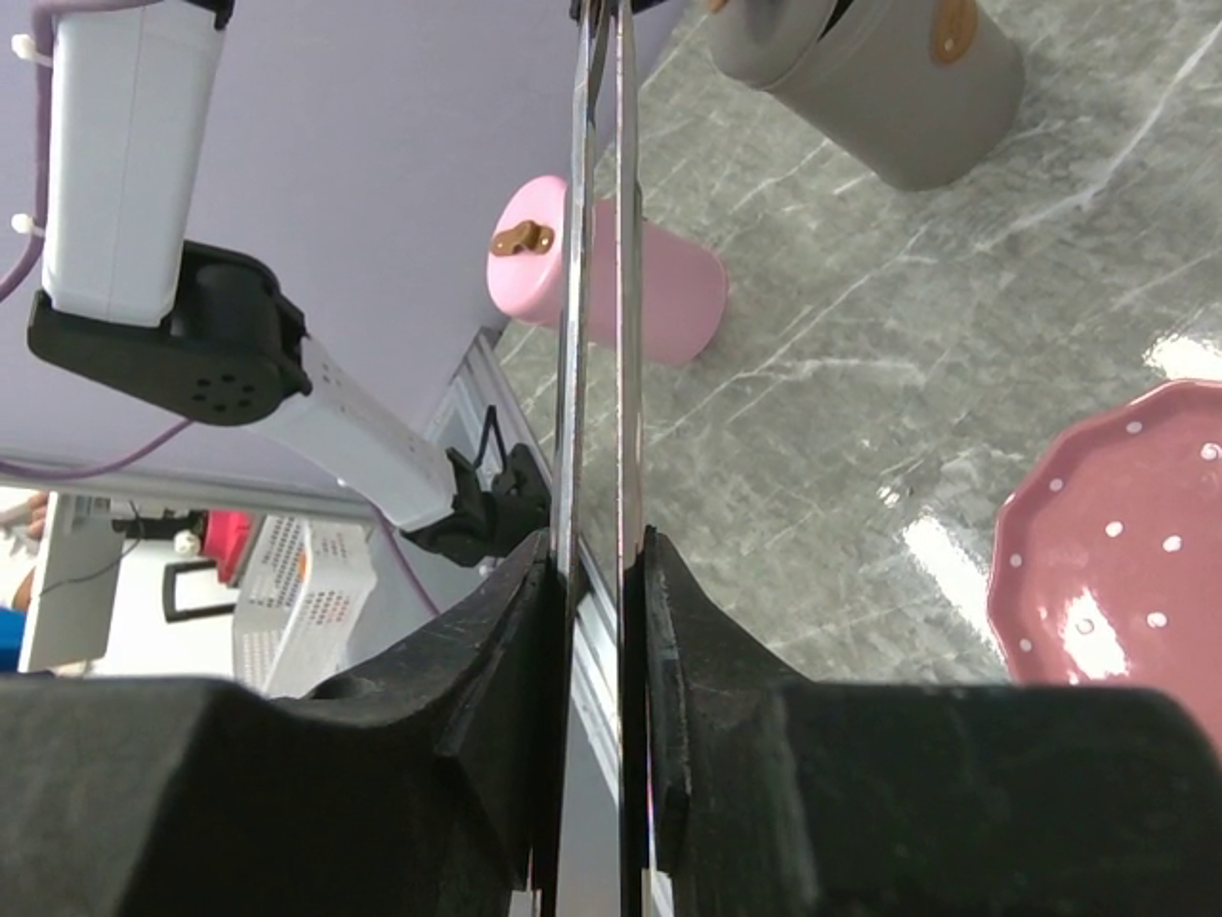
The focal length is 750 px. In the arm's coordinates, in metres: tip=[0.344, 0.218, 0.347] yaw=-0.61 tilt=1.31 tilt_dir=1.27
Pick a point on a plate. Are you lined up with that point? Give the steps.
Plate: pixel (1104, 583)
Spot straight below the gripper: (1136, 625)
Offset right in the picture: about -0.011 m
Offset up in the picture: about 0.021 m
Picture right, in the arm's axes = (cos(yaw), sin(yaw)) = (cos(-0.61), sin(-0.61)) = (0.820, -0.573)
Picture up, in the arm's axes = (-sin(yaw), cos(yaw)) = (0.573, 0.820)
Move = offset right * picture right + offset up * picture up = -0.011 * (0.820, -0.573) + 0.021 * (0.573, 0.820) = (0.003, 0.024) m
Target = tip + move = (0.344, 0.218) + (0.003, 0.024) = (0.347, 0.242) m
Distance to move = sqrt(0.003^2 + 0.024^2) = 0.024 m
Lined up (within 0.02 m)? 0.024 >= 0.02, so no
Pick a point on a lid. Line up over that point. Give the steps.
Lid: pixel (760, 39)
Spot straight below the gripper: (1136, 625)
Offset right in the picture: about -0.074 m
Offset up in the picture: about 0.295 m
Picture right, in the arm's axes = (cos(yaw), sin(yaw)) = (cos(-0.61), sin(-0.61)) = (0.820, -0.573)
Picture up, in the arm's axes = (-sin(yaw), cos(yaw)) = (0.573, 0.820)
Move = offset right * picture right + offset up * picture up = -0.074 * (0.820, -0.573) + 0.295 * (0.573, 0.820) = (0.108, 0.284) m
Target = tip + move = (0.344, 0.218) + (0.108, 0.284) = (0.452, 0.502) m
Distance to move = sqrt(0.108^2 + 0.284^2) = 0.304 m
Already lined up (within 0.02 m)? 0.304 >= 0.02, so no
